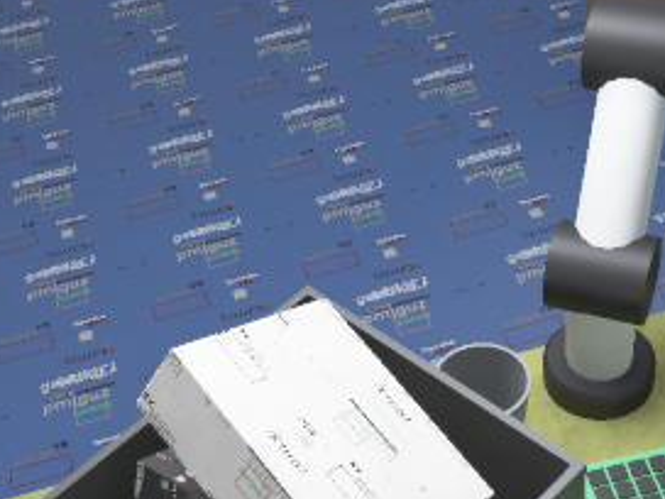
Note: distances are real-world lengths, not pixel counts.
distance pixel x=218, y=380 to pixel x=490, y=262	1652 millimetres
pixel x=490, y=262 compared to pixel x=218, y=380, nearer	pixel x=218, y=380
nearer item, pixel x=382, y=448 vs pixel x=130, y=221	pixel x=382, y=448
pixel x=629, y=490 observed depth	1137 millimetres
pixel x=578, y=311 distance from viewpoint	1142 millimetres
pixel x=150, y=282 z-depth	2585 millimetres
